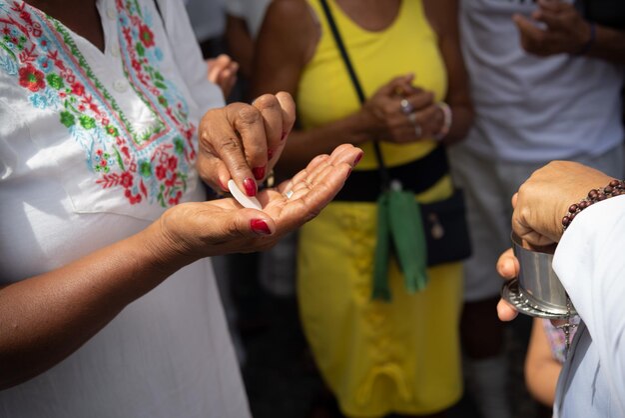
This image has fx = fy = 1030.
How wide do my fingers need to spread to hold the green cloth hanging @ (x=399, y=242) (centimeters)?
That'd be about 7.0 cm.
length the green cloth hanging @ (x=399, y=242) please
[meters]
Roughly 0.170 m at its longest.
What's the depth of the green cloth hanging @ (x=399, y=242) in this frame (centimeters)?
About 148.5 cm.
